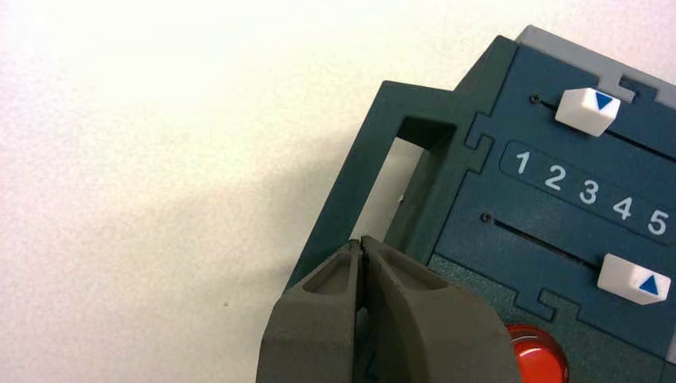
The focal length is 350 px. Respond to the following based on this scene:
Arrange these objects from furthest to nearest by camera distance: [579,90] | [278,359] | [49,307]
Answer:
[49,307] → [579,90] → [278,359]

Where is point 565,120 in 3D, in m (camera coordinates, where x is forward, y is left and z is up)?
(0.142, -0.095, 0.030)

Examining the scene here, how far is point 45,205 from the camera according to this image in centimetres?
22.7

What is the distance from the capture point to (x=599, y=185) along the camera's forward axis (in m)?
0.14

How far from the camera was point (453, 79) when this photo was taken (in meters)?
0.24

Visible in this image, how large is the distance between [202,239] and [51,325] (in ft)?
0.35

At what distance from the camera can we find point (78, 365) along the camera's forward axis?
0.21 m

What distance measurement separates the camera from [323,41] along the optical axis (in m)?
0.24

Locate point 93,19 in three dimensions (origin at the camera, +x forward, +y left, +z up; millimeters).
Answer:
(244, 174, 124)

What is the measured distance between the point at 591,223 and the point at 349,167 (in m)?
0.10

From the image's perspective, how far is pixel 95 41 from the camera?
0.24 meters

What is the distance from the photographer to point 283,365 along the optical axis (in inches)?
2.71

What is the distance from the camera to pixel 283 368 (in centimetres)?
6.9

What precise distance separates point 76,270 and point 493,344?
0.25 metres

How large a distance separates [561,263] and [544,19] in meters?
0.19

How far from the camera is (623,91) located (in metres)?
0.15

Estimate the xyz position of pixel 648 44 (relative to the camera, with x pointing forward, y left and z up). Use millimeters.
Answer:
(241, -219, 105)

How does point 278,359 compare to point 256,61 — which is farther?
point 256,61

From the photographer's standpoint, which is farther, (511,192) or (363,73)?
(363,73)

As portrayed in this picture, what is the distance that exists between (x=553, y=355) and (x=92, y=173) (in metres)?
0.28

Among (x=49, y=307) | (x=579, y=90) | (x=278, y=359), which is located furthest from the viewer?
(x=49, y=307)

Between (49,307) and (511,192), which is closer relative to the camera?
(511,192)
